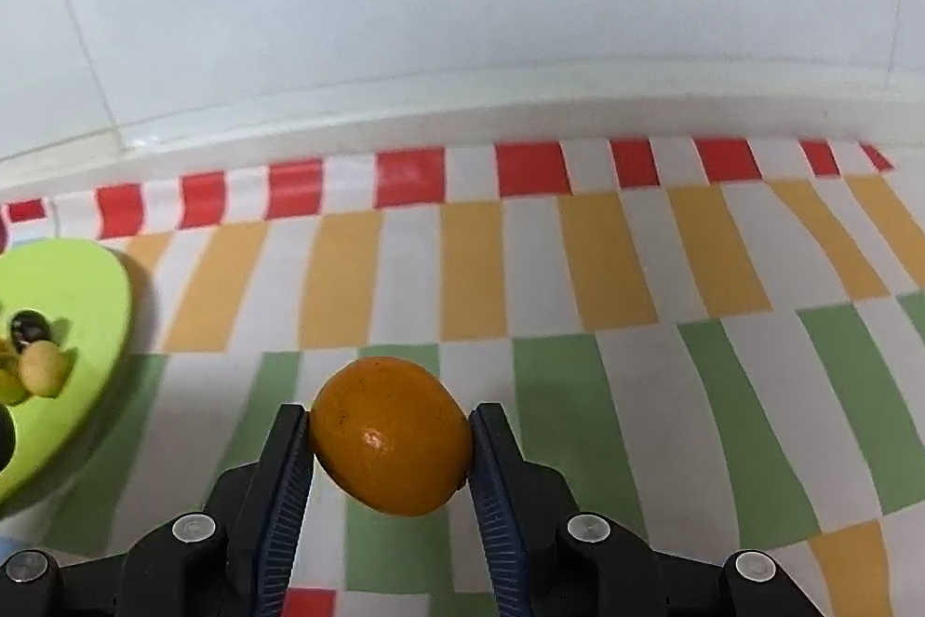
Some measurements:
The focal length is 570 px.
Question: Rotating the image by a half turn, which half holds the striped cloth near (730, 333), right or left?
Answer: Left

Question: A crop window starts centred on the image; to bring it closer to the dark fruit near (26, 329), should it slide left or right?
Answer: Left

Question: If the arm must stay on the far side of the orange near (388, 434) from the dark fruit near (26, 329), which side of the orange near (388, 434) should it be on, right or left?
Answer: Right

Question: If this photo were flipped horizontally, which side would the lime green plate near (78, 283) be on, right or left?
Answer: Right

